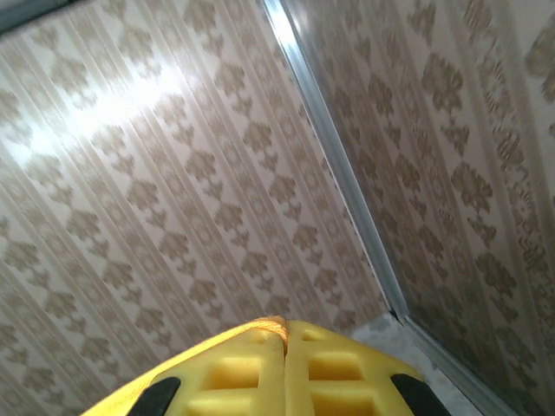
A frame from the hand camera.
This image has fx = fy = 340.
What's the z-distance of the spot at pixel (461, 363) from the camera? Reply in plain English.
The distance from the camera to the spot at pixel (461, 363) comes out to 711 millimetres.
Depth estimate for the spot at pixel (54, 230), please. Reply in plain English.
Looking through the camera, the spot at pixel (54, 230) is about 712 millimetres away.
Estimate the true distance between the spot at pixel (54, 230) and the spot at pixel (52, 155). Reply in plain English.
Measured point to point, the spot at pixel (54, 230) and the spot at pixel (52, 155) are 158 millimetres apart.
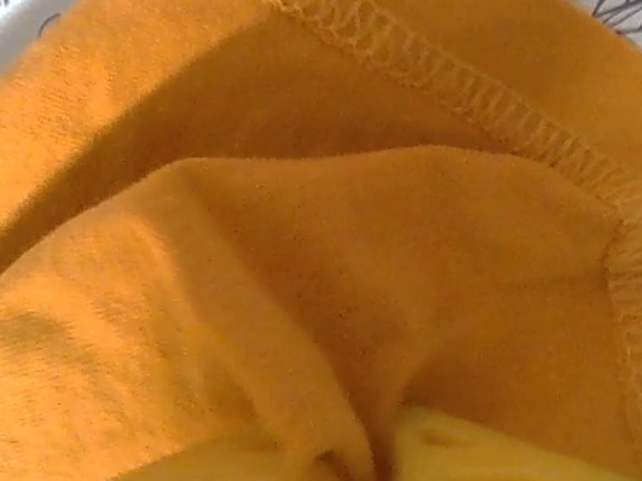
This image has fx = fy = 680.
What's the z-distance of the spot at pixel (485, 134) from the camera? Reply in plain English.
The distance from the camera to the spot at pixel (485, 134) comes out to 96 millimetres.
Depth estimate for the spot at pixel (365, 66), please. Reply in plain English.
Looking through the camera, the spot at pixel (365, 66) is about 97 millimetres away.
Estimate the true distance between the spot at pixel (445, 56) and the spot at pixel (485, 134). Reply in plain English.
Measured point to point, the spot at pixel (445, 56) and the spot at pixel (485, 134) are 13 millimetres apart.
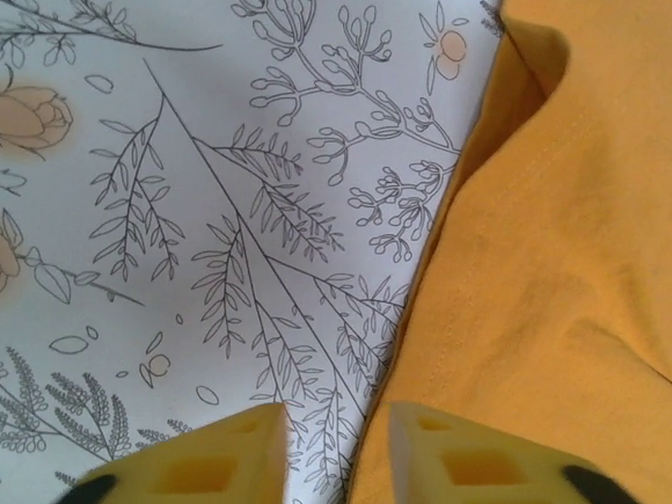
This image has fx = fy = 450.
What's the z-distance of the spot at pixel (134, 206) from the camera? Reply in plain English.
The distance from the camera to the spot at pixel (134, 206) comes out to 123 millimetres.
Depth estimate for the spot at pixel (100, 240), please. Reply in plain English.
Looking through the camera, the spot at pixel (100, 240) is about 120 millimetres away.
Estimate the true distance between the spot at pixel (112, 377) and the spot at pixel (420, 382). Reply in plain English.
Measured point to point, the spot at pixel (112, 377) and the spot at pixel (420, 382) are 95 millimetres apart.
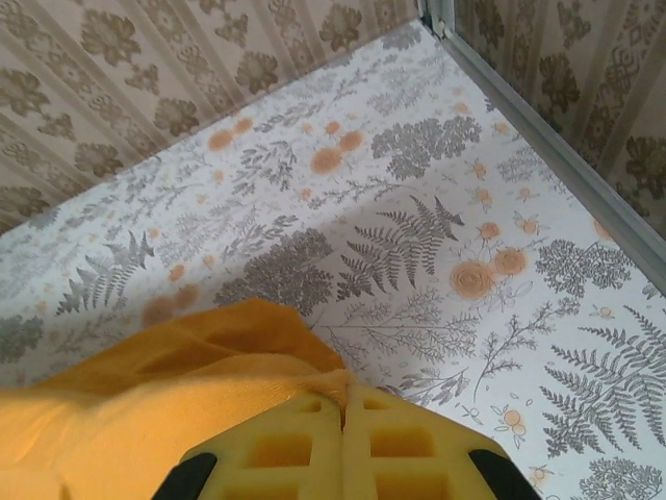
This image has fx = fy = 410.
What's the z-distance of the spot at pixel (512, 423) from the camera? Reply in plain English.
The distance from the camera to the spot at pixel (512, 423) comes out to 337 millimetres.
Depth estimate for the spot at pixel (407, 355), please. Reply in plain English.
Looking through the camera, the spot at pixel (407, 355) is about 386 millimetres away.
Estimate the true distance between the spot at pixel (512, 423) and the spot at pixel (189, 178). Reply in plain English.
Measured point to point, the spot at pixel (512, 423) and the spot at pixel (189, 178) are 496 millimetres apart.
